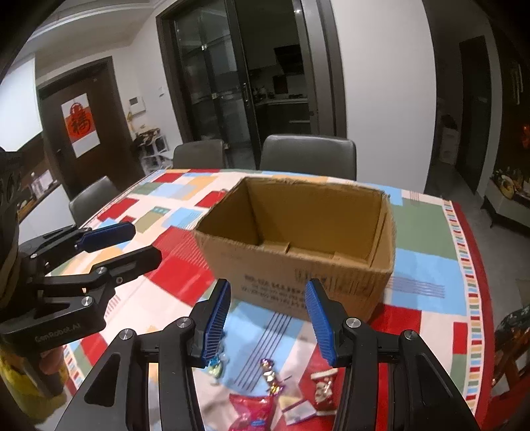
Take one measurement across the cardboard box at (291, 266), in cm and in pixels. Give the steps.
True size ≈ 20.1 cm
Edge pixels: (288, 314), (299, 180)
Size in pixels = √((299 - 288)² + (314 - 180)²) = 134 px
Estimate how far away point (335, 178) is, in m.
0.603
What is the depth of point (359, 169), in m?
1.286
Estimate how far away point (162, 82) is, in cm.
144.5
